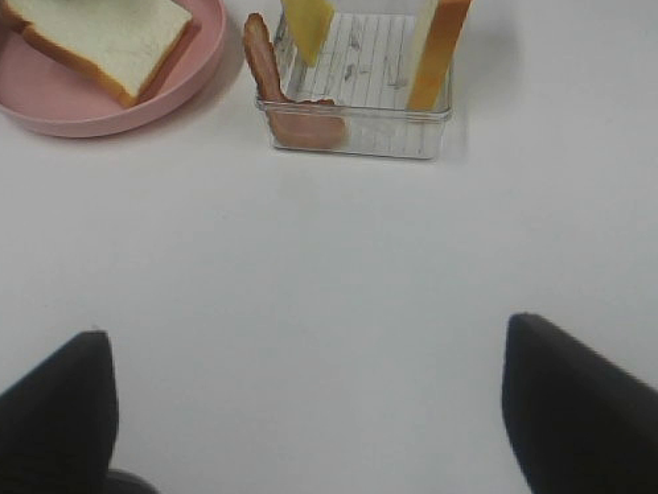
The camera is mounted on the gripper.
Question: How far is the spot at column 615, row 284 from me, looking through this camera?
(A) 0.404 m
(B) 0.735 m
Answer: (A) 0.404 m

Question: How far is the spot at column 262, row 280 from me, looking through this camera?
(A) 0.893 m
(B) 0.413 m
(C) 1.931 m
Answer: (B) 0.413 m

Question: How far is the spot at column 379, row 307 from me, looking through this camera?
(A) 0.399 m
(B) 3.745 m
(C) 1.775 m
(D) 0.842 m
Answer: (A) 0.399 m

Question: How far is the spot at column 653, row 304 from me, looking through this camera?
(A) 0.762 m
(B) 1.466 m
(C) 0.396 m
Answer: (C) 0.396 m

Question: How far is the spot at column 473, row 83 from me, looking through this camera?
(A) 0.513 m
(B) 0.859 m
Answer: (A) 0.513 m

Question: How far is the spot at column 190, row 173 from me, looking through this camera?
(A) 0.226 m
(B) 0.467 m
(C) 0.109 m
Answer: (B) 0.467 m

